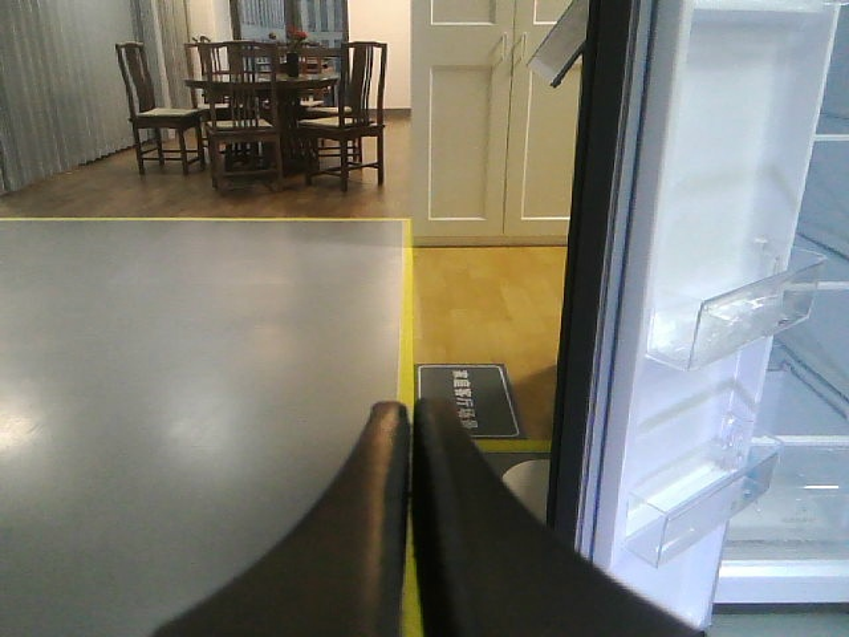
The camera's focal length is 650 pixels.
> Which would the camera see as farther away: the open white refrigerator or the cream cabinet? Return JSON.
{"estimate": "cream cabinet"}
